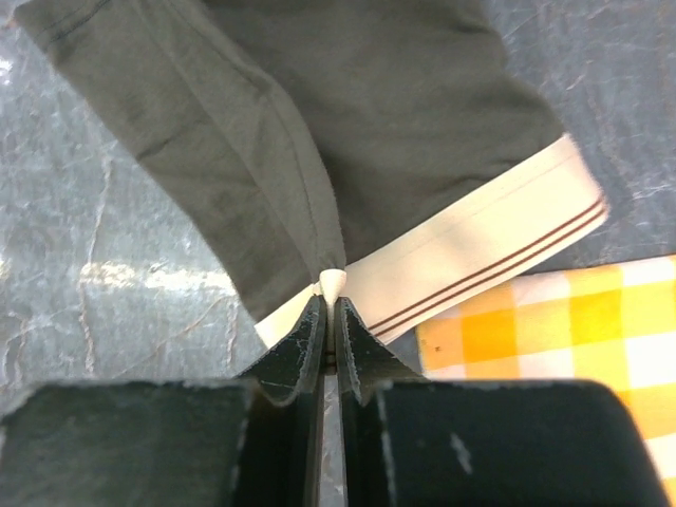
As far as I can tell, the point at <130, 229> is 19.2cm from the camera.
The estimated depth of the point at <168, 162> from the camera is 18.6cm.
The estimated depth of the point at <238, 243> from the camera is 18.7cm.
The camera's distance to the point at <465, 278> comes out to 18.3cm.
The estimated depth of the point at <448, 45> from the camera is 18.3cm.
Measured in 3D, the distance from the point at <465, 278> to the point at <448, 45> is 10.4cm.
